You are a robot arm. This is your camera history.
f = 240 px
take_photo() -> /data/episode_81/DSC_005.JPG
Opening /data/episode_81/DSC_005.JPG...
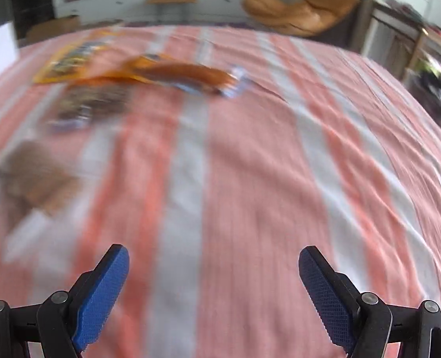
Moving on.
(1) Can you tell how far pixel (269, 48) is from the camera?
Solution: Roughly 14.1 in
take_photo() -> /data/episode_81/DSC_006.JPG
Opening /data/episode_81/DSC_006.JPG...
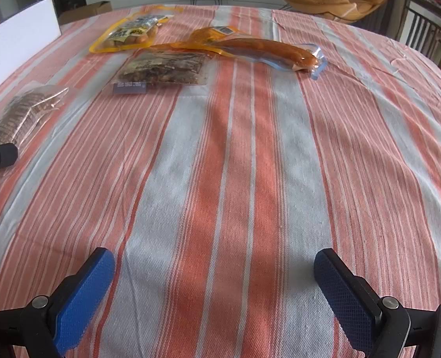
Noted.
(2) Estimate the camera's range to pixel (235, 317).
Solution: Roughly 3.6 in
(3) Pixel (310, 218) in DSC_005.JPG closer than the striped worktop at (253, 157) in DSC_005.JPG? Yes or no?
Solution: Yes
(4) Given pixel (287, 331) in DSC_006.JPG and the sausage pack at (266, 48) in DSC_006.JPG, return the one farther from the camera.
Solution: The sausage pack at (266, 48) in DSC_006.JPG
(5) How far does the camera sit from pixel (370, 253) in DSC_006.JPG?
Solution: Roughly 4.2 in
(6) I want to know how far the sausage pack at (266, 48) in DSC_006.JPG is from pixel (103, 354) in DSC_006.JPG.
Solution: Roughly 10.6 in
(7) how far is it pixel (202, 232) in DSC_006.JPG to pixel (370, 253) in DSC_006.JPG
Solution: Roughly 3.6 in
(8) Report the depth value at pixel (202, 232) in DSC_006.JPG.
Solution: Roughly 4.6 in
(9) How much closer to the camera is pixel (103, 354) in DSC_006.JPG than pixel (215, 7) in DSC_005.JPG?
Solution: 76.6 in
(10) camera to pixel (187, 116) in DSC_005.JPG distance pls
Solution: Roughly 8.1 in
